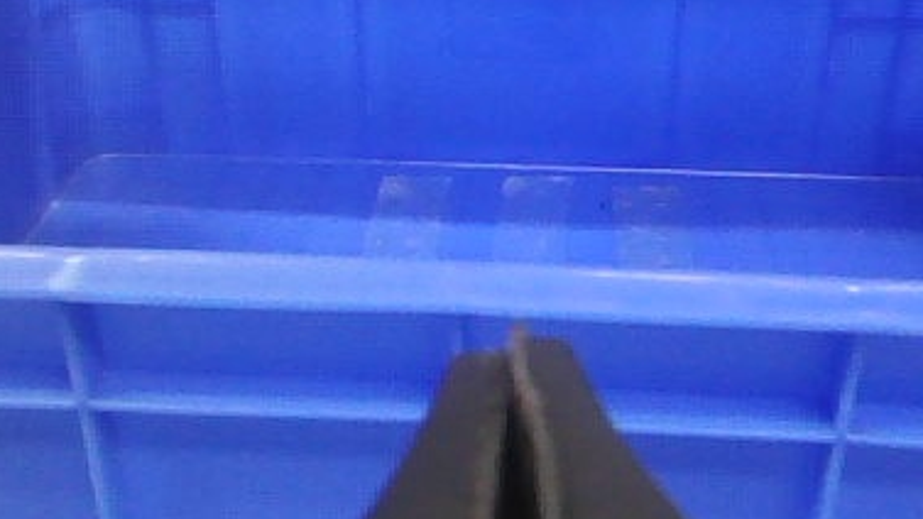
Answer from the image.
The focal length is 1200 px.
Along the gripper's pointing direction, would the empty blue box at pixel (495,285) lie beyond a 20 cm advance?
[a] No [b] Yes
[a] No
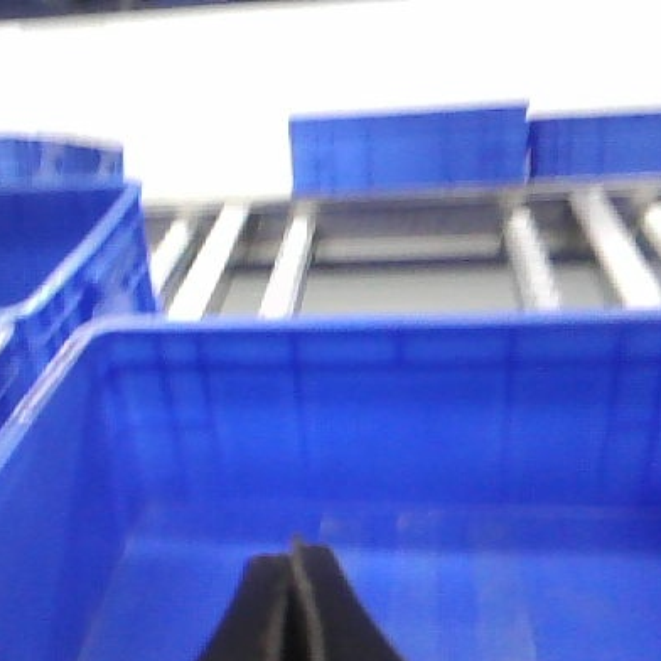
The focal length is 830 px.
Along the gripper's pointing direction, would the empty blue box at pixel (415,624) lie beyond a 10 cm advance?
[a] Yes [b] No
[a] Yes
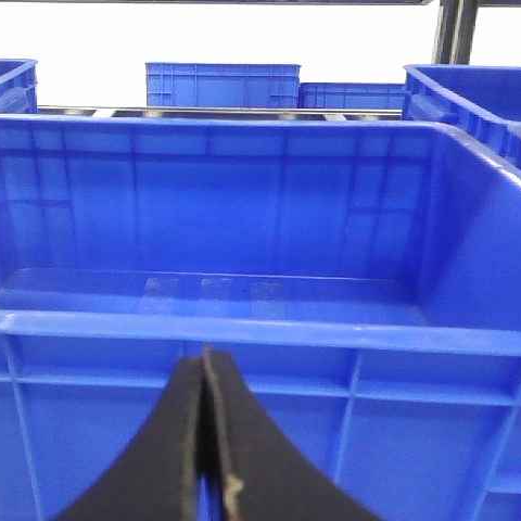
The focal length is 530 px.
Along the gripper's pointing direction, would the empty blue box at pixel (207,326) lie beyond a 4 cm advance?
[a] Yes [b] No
[a] Yes
